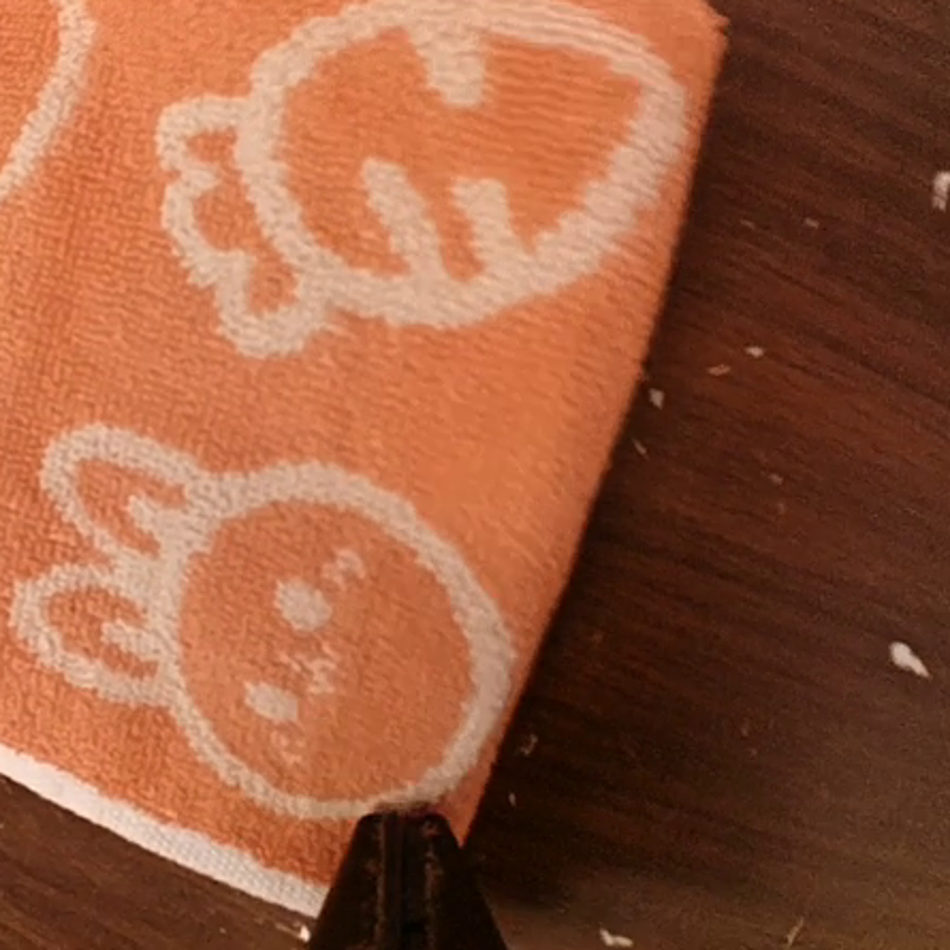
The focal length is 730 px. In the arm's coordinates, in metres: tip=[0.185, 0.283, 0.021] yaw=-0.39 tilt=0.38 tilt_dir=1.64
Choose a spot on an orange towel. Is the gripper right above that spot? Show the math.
Orange towel: pixel (180, 306)
Where the gripper would land: (414, 814)
Error right in the picture ~ -0.024 m
Error up in the picture ~ 0.073 m
Picture right, in the arm's axes = (cos(yaw), sin(yaw)) = (cos(-0.39), sin(-0.39)) = (0.925, -0.380)
Picture up, in the arm's axes = (-sin(yaw), cos(yaw)) = (0.380, 0.925)
Move = error right * picture right + error up * picture up = -0.024 * (0.925, -0.380) + 0.073 * (0.380, 0.925) = (0.006, 0.077) m
Goal = tip + move = (0.185, 0.283) + (0.006, 0.077) = (0.191, 0.360) m
Length of the move = sqrt(0.006**2 + 0.077**2) = 0.077 m
Lined up (within 0.02 m)? 0.077 >= 0.02, so no
